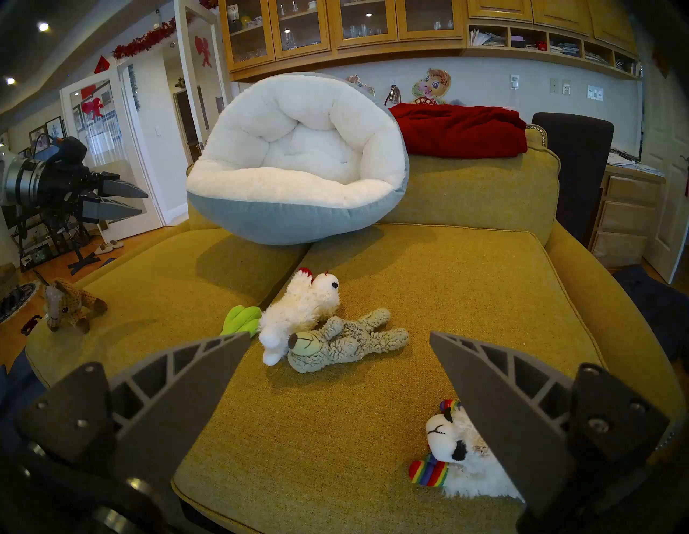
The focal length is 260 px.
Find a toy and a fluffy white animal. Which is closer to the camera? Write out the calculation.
Toy: pixel (340, 342), depth ≈ 31.0 cm
Fluffy white animal: pixel (309, 301), depth ≈ 36.8 cm
Compare the depths: 31.0 < 36.8
Closer to the camera: toy
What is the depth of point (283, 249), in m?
0.666
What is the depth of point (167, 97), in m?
3.030
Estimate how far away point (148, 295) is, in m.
0.510
